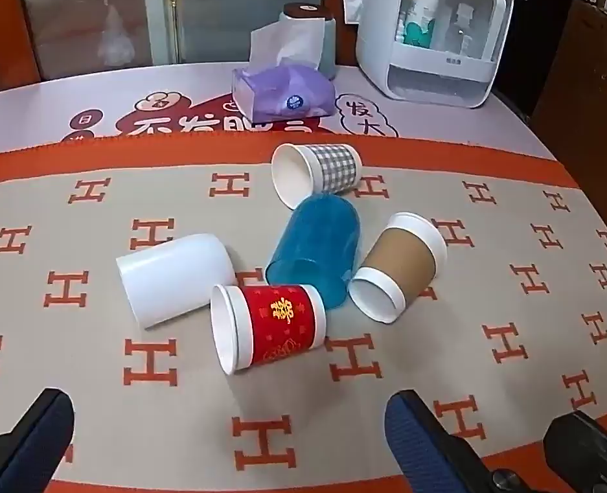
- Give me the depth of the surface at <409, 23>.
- 0.602 metres.
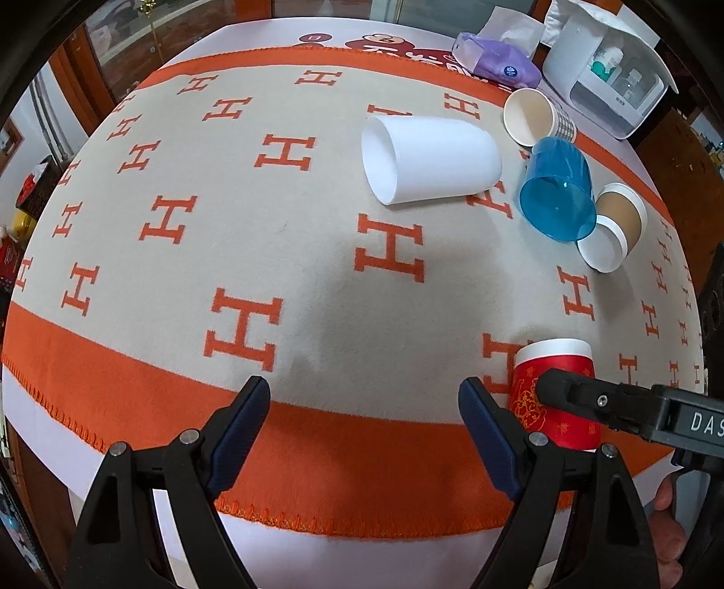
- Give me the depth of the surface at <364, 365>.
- 0.158 metres.
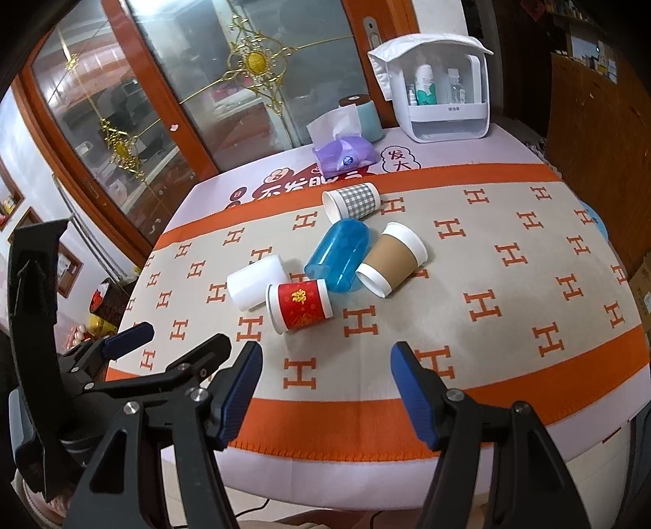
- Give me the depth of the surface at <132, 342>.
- 0.163 metres.
